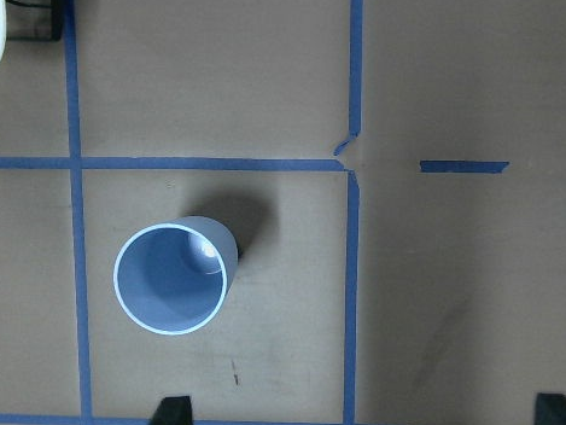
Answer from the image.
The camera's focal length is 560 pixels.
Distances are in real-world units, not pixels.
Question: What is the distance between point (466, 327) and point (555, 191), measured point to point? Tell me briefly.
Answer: That's roughly 140 millimetres.

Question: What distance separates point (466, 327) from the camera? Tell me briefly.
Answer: That's 483 millimetres.

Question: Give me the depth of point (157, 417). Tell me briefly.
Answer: It's 136 millimetres away.

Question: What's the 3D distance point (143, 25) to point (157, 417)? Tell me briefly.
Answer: 402 millimetres or so.

